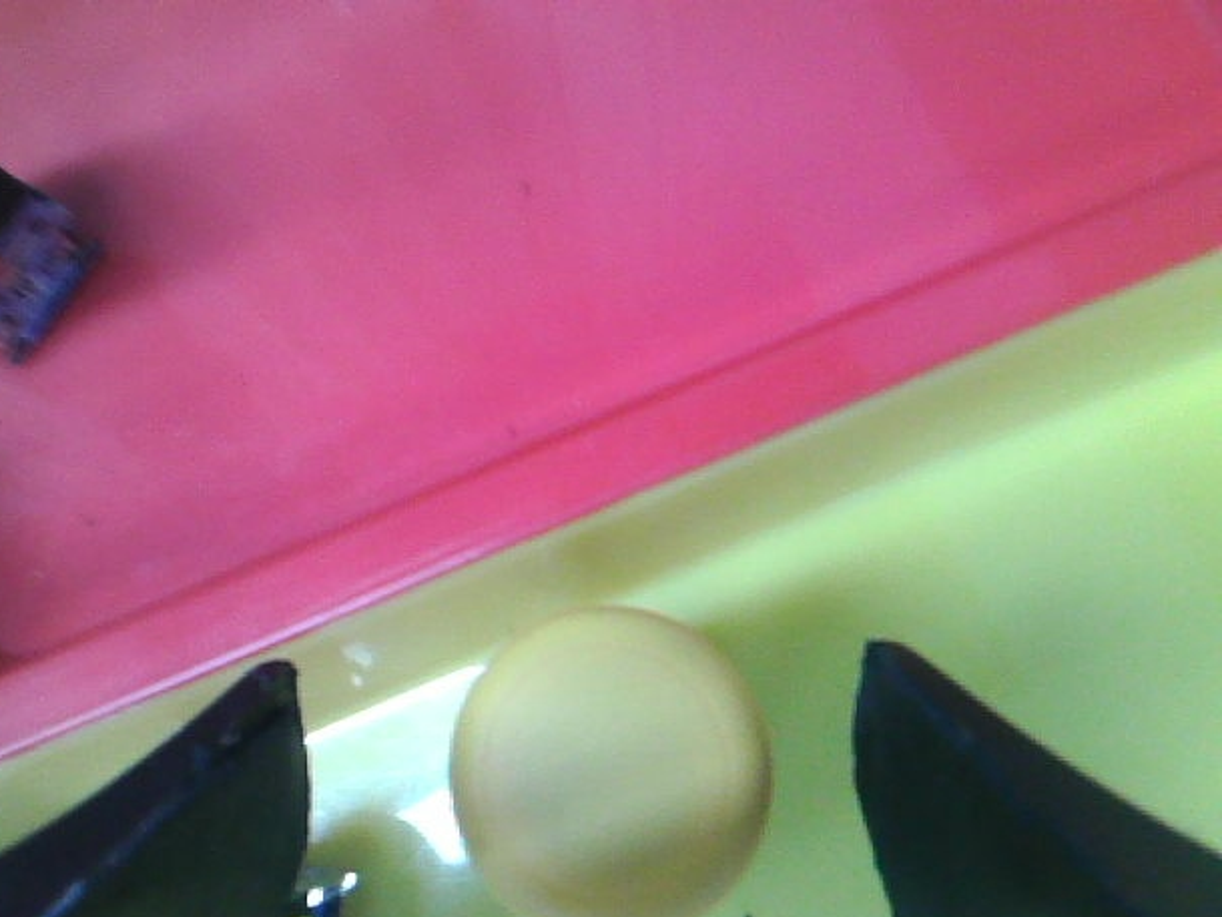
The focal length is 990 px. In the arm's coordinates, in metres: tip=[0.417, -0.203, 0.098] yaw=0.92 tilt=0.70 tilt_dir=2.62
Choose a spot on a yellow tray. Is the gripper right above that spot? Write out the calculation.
Yellow tray: at (1022, 522)
Where the gripper would land: (599, 729)
Offset right in the image ≈ 0.076 m
Offset up in the image ≈ 0.042 m
Image right, in the arm's axes = (cos(yaw), sin(yaw)) = (cos(0.92), sin(0.92)) = (0.606, 0.796)
Image up, in the arm's axes = (-sin(yaw), cos(yaw)) = (-0.796, 0.606)
Move = offset right × image right + offset up × image up = 0.076 × (0.606, 0.796) + 0.042 × (-0.796, 0.606) = (0.013, 0.086) m
Target = tip + move = (0.417, -0.203) + (0.013, 0.086) = (0.430, -0.117) m
Distance to move = √(0.013² + 0.086²) = 0.087 m
Lined up (within 0.02 m)? 0.087 ≥ 0.02, so no
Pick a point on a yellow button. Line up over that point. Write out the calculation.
Yellow button: at (611, 771)
Where the gripper would land: (599, 729)
Offset right in the image ≈ 0.001 m
Offset up in the image ≈ -0.005 m
Image right, in the arm's axes = (cos(yaw), sin(yaw)) = (cos(0.92), sin(0.92)) = (0.606, 0.796)
Image up, in the arm's axes = (-sin(yaw), cos(yaw)) = (-0.796, 0.606)
Move = offset right × image right + offset up × image up = 0.001 × (0.606, 0.796) + (-0.005) × (-0.796, 0.606) = (0.005, -0.002) m
Target = tip + move = (0.417, -0.203) + (0.005, -0.002) = (0.422, -0.205) m
Distance to move = √(0.005² + (-0.002)²) = 0.005 m
Already lined up (within 0.02 m)? 0.005 < 0.02, so yes
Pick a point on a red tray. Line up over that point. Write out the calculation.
Red tray: at (442, 263)
Where the gripper would land: (599, 729)
Offset right in the image ≈ -0.039 m
Offset up in the image ≈ 0.105 m
Image right, in the arm's axes = (cos(yaw), sin(yaw)) = (cos(0.92), sin(0.92)) = (0.606, 0.796)
Image up, in the arm's axes = (-sin(yaw), cos(yaw)) = (-0.796, 0.606)
Move = offset right × image right + offset up × image up = -0.039 × (0.606, 0.796) + 0.105 × (-0.796, 0.606) = (-0.107, 0.033) m
Target = tip + move = (0.417, -0.203) + (-0.107, 0.033) = (0.310, -0.170) m
Distance to move = √((-0.107)² + 0.033²) = 0.112 m
Already lined up (within 0.02 m)? 0.112 ≥ 0.02, so no
